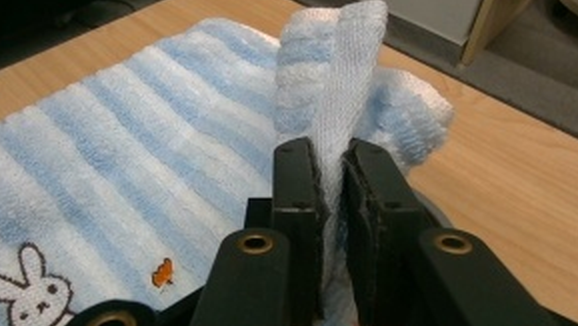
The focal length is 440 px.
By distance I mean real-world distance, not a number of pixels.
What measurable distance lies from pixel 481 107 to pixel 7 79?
390 mm

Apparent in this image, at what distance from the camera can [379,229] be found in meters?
0.076

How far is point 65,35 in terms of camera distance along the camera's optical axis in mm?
1403

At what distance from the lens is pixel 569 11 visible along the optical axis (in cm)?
160.4

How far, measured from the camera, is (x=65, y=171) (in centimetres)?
14.8

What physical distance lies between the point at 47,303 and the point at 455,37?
1.400m

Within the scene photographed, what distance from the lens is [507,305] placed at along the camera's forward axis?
5.7 cm

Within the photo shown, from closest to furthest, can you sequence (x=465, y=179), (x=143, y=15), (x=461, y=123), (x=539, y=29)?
(x=465, y=179), (x=461, y=123), (x=143, y=15), (x=539, y=29)

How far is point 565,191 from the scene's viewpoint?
295mm

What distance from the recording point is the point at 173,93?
176 mm

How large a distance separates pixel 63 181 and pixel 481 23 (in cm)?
134.6

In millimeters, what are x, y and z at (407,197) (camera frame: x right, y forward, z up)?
(22, 80, -6)

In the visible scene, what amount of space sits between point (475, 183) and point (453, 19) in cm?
115.1

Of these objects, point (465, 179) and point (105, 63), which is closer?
point (465, 179)

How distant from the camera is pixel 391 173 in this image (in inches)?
3.47

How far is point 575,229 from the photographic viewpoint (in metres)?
0.274

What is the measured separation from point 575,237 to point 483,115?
0.374 ft

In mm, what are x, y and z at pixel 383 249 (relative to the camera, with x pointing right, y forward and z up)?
(16, 76, -15)

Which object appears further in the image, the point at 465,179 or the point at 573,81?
the point at 573,81

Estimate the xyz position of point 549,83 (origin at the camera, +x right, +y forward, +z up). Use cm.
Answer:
(80.3, 132.6, 24.7)

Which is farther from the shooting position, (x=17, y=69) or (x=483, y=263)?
(x=17, y=69)

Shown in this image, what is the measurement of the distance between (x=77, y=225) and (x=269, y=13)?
13.63 inches

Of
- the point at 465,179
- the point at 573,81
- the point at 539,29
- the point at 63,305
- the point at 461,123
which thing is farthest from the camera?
the point at 539,29
